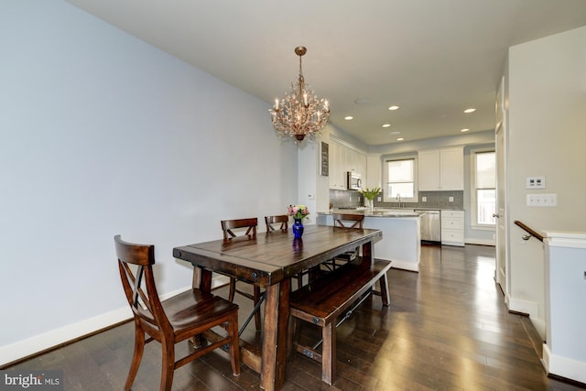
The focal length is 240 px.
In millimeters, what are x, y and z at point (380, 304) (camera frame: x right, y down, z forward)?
(984, 1226, 2678)

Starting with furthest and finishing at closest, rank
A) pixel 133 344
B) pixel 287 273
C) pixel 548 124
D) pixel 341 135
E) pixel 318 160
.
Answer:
pixel 341 135
pixel 318 160
pixel 548 124
pixel 133 344
pixel 287 273

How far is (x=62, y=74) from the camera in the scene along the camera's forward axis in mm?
2000

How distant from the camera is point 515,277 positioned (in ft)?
8.17

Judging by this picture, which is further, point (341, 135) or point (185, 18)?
point (341, 135)

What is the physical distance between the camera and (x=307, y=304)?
5.41 ft

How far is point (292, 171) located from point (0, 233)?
3584 millimetres

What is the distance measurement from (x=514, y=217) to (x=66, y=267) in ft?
14.0

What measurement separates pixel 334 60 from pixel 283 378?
309cm

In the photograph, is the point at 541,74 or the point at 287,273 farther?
the point at 541,74

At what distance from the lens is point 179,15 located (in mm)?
2123

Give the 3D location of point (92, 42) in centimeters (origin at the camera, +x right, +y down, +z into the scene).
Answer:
(-182, -139, 216)

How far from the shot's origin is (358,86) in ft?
11.3

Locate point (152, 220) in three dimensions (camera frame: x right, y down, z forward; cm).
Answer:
(-150, 26, 255)

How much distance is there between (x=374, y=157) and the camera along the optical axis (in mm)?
7184

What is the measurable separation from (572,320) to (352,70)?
119 inches

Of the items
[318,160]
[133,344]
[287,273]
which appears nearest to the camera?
[287,273]

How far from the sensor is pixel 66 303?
6.52ft

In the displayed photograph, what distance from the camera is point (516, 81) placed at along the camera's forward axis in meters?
2.48

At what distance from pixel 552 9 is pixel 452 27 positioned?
29.2 inches

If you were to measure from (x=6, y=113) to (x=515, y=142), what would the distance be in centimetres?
449

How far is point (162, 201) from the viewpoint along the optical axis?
2633 mm
